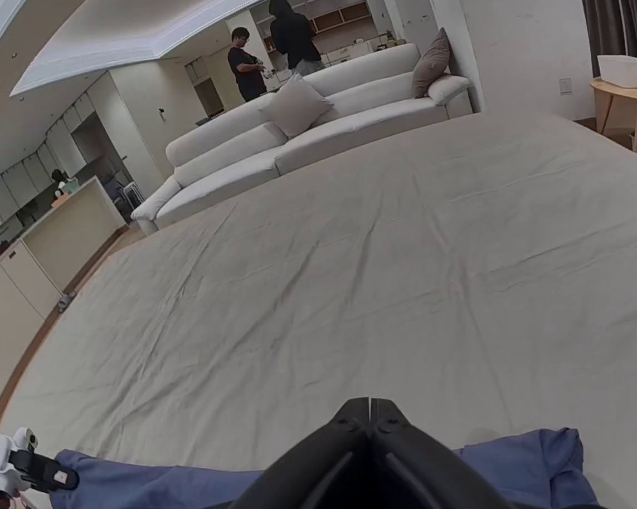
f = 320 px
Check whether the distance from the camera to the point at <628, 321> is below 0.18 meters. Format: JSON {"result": false}
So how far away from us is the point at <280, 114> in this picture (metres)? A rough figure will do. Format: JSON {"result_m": 2.30}
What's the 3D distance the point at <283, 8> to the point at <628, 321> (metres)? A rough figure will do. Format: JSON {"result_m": 3.64}
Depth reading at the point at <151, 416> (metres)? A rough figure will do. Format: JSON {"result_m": 0.43}
